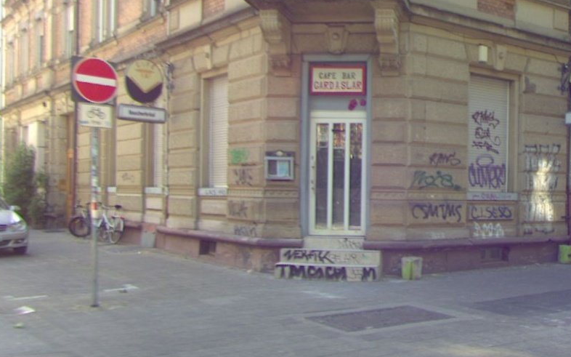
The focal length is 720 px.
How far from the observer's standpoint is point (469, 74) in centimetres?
1346

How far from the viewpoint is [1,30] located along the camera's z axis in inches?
1371

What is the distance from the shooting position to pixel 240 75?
46.4 ft

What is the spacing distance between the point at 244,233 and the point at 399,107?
373 cm

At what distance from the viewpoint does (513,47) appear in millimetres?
14008

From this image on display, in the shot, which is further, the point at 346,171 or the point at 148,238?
the point at 148,238

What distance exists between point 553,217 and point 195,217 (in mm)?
7650

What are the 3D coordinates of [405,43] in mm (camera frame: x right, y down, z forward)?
(2120, -2291, 12678)

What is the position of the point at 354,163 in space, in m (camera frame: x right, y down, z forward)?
(1.28, -0.27, 13.29)

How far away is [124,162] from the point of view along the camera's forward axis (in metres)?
20.3

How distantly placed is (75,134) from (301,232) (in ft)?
43.2

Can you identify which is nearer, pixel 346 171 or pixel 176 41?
pixel 346 171

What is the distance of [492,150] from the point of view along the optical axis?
14102 mm

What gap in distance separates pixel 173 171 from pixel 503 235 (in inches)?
295

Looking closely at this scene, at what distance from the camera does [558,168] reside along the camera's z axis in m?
14.7

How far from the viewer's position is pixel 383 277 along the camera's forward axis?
480 inches

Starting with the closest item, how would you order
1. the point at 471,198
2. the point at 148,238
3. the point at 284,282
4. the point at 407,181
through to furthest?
the point at 284,282 < the point at 407,181 < the point at 471,198 < the point at 148,238

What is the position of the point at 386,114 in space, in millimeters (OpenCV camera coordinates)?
(1804, -1097, 12748)

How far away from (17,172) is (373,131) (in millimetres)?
19307

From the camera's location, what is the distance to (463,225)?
13328mm

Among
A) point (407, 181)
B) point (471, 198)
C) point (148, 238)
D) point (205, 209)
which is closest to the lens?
point (407, 181)

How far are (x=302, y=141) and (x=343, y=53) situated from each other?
1704mm

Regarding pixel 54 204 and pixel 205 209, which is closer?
pixel 205 209
